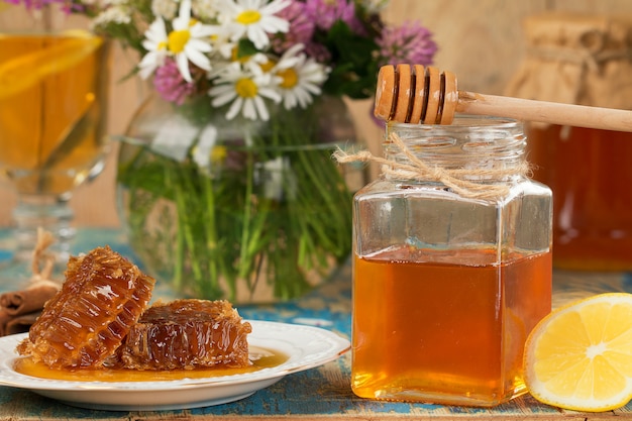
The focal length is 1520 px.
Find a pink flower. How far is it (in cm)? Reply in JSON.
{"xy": [407, 44], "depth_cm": 84.1}
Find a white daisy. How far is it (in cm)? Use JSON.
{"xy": [243, 92], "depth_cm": 81.5}
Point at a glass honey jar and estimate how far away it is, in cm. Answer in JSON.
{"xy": [448, 266], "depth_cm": 63.8}
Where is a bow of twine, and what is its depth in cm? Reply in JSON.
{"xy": [438, 172], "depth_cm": 63.9}
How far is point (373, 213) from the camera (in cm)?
65.8
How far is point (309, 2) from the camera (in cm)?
82.3
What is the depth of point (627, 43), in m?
0.961
